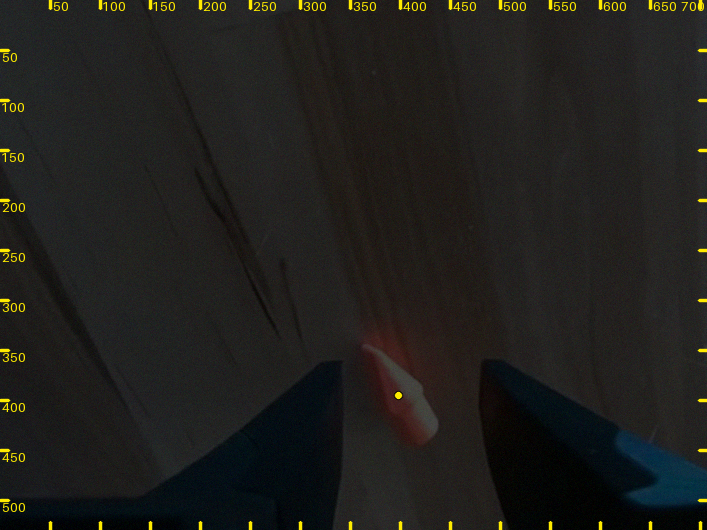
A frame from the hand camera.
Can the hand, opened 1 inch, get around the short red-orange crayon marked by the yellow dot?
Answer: yes
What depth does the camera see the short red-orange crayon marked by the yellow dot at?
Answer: around 5.1 inches
